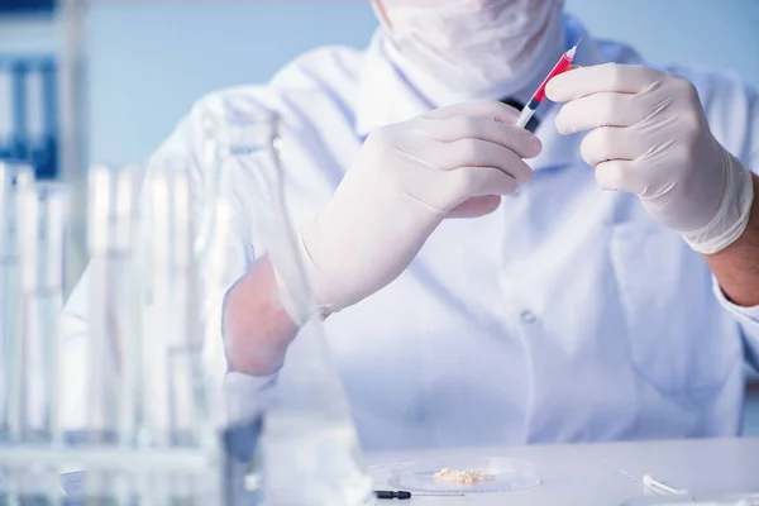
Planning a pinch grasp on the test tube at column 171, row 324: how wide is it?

2.1 cm

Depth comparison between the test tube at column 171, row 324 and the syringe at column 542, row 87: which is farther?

the syringe

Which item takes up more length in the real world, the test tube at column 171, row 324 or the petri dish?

the test tube

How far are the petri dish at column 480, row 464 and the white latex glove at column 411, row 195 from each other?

20.3 cm

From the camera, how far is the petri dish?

87.3 cm

